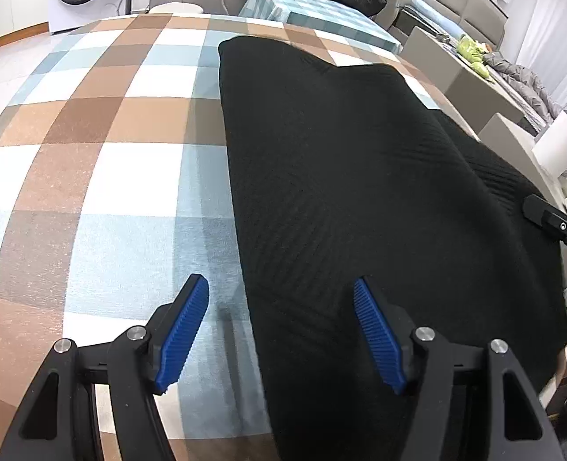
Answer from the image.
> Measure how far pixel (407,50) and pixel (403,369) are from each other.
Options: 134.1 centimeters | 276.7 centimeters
134.1 centimeters
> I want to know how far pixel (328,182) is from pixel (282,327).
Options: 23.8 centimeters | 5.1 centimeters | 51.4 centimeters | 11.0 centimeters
11.0 centimeters
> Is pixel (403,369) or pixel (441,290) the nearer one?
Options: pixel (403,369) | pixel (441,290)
pixel (403,369)
